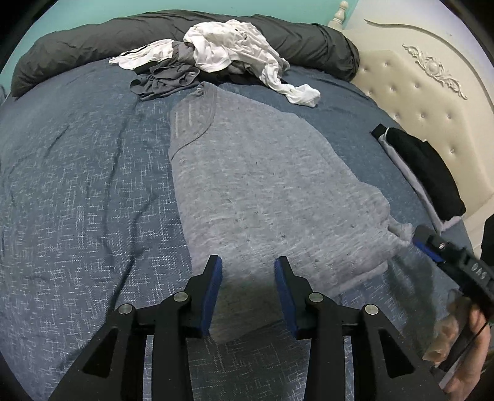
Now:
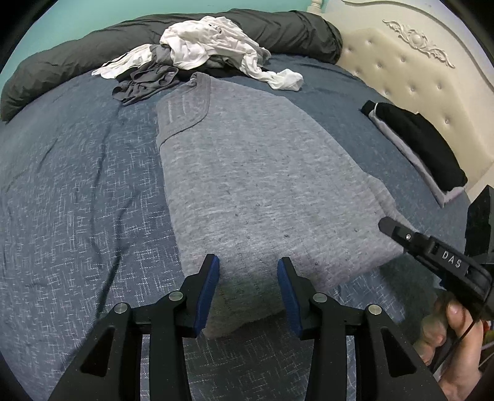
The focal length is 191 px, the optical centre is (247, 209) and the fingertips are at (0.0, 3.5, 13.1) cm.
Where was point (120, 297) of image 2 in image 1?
[131, 302]
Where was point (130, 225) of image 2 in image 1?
[146, 229]
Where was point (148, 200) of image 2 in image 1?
[167, 205]
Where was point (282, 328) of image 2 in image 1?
[287, 339]
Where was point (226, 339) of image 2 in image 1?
[236, 347]
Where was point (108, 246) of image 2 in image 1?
[121, 248]
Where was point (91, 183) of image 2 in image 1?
[105, 179]
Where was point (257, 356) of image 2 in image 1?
[263, 364]
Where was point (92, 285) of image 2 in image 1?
[102, 287]
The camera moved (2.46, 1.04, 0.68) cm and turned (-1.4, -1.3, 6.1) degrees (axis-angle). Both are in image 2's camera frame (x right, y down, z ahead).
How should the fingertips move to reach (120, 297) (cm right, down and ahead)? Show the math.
In image 1: (131, 302)
Lens distortion: too large to triangulate
Depth: about 13.3 cm
Right of the camera: about -11.7 cm
Down from the camera: about 8.1 cm
Offset = (right, down, depth) - fingertips = (-11.7, 8.1, 13.3) - (0.0, 3.5, 13.1) = (-11.7, 4.6, 0.2) cm
If I closed now, would that point be between the fingertips? no
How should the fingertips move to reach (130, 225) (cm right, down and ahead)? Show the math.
In image 1: (146, 229)
Lens distortion: too large to triangulate
Depth: about 16.8 cm
Right of the camera: about -12.0 cm
Down from the camera: about 1.6 cm
Offset = (right, down, depth) - fingertips = (-12.0, 1.6, 16.8) - (0.0, 3.5, 13.1) = (-12.0, -1.9, 3.7) cm
If I closed now, would that point be between the fingertips? no
